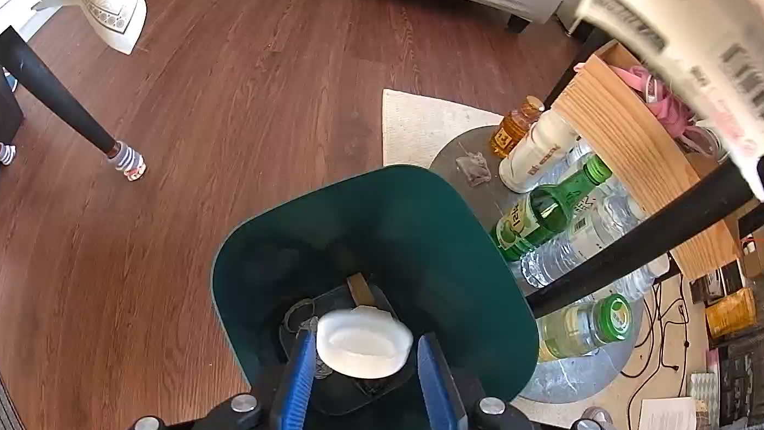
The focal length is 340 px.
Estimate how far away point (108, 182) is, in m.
0.524
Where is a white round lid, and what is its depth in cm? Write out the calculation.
Location: (363, 342)
Edges: (365, 305), (365, 379)
Size in the image = 379 - 305 = 74 px
Real size ~ 2.9 cm
Distance = focal length * real size / size in the image = 340 * 2.9 / 74 = 13.3 cm
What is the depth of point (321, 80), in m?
0.696
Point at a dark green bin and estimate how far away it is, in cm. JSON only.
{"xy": [260, 265], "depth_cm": 31.3}
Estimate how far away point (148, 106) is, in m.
0.601
